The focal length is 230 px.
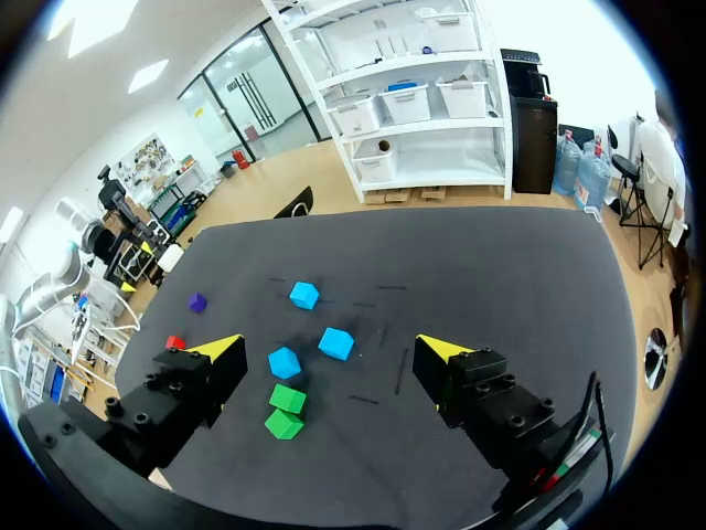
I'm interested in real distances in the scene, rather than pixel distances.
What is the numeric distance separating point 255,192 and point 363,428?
315.1cm

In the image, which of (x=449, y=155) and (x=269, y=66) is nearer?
(x=449, y=155)

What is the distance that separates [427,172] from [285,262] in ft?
4.722

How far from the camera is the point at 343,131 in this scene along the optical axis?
1.346 m

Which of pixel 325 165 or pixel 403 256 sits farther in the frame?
pixel 325 165

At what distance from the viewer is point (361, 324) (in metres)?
0.308

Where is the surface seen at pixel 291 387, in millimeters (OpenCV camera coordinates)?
(-61, 177, 277)

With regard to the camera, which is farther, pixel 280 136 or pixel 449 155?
pixel 280 136

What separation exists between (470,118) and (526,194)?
739mm

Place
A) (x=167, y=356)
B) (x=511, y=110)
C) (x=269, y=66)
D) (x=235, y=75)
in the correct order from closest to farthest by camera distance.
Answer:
1. (x=167, y=356)
2. (x=511, y=110)
3. (x=269, y=66)
4. (x=235, y=75)

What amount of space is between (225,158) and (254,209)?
2.826 meters

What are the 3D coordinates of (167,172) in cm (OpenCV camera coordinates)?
(-333.4, -164.2, 347.1)

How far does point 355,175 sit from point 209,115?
4.060 meters

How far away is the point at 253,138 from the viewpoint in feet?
12.756

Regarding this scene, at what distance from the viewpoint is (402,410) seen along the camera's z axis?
21.0cm

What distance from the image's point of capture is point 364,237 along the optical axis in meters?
0.421

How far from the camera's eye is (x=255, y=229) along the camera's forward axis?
0.606 m

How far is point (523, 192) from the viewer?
4.099ft

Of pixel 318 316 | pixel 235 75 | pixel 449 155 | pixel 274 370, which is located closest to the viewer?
pixel 274 370

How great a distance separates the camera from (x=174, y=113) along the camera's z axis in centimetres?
331.0

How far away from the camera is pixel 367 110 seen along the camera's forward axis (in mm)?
1156

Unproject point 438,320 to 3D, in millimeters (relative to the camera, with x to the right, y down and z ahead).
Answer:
(128, 81, 267)

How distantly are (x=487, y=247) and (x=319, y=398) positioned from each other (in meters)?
0.319
